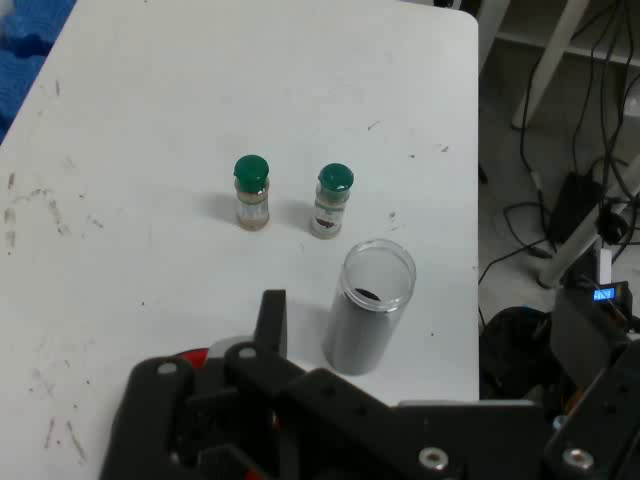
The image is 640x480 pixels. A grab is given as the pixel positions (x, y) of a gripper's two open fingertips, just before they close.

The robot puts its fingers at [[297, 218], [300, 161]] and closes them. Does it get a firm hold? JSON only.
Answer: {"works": false, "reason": "misses"}

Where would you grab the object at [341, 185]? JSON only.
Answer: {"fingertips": [[307, 188], [359, 197]]}

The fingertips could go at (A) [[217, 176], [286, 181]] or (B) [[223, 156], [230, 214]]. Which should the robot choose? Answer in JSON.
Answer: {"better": "A", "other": "slips"}

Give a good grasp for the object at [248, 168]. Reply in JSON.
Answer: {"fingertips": [[225, 184], [277, 184]]}

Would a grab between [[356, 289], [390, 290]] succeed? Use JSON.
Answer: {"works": false, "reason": "too_narrow"}

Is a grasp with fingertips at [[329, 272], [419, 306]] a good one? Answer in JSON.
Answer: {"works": true}

